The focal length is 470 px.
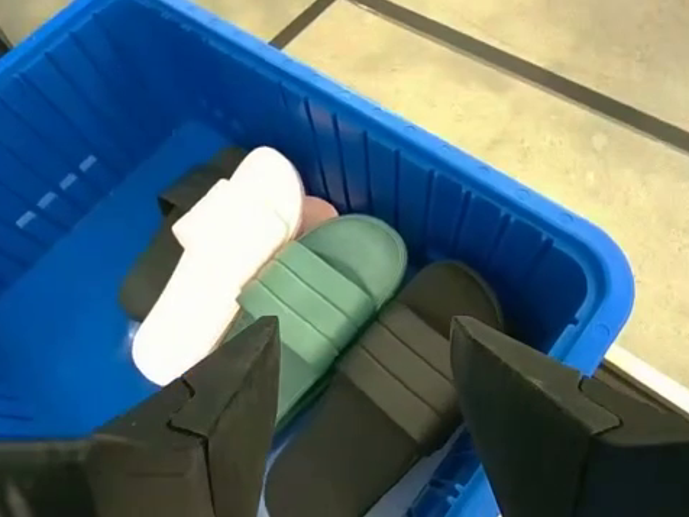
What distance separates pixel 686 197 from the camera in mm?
1436

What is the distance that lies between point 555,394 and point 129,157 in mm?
631

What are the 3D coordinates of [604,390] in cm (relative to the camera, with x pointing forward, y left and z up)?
(7.3, -4.0, -2.0)

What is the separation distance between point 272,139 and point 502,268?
11.02 inches

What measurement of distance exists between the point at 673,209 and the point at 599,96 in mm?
467

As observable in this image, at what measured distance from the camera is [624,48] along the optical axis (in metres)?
1.693

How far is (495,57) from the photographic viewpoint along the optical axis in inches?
68.79

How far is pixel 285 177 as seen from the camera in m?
0.439

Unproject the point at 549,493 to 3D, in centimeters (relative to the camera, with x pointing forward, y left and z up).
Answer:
(7.1, -3.1, -3.5)

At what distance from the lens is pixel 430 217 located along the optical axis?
0.400 metres

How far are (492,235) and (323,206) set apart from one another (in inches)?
8.25

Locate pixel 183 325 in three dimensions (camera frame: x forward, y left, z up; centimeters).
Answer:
(43.8, 15.1, -6.2)

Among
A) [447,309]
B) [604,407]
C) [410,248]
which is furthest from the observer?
[410,248]

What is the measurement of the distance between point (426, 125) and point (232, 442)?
5.573 ft

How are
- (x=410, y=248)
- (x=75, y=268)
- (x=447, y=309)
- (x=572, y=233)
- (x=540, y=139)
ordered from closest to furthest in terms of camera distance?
1. (x=572, y=233)
2. (x=447, y=309)
3. (x=410, y=248)
4. (x=75, y=268)
5. (x=540, y=139)

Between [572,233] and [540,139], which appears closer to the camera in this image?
[572,233]

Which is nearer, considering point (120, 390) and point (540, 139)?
point (120, 390)

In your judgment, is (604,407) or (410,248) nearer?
(604,407)

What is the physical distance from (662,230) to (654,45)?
0.751 metres

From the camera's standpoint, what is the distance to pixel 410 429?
332 mm

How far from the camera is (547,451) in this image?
0.233ft

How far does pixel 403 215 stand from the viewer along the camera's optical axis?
430 mm

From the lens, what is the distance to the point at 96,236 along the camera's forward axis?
22.91 inches
